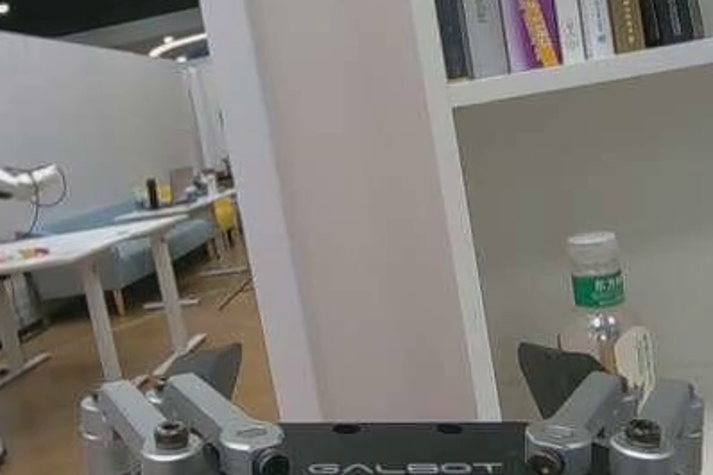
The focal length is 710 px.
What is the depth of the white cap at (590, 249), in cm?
55.1
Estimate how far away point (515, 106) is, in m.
0.770
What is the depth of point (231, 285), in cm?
531.6
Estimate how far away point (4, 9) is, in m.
6.421
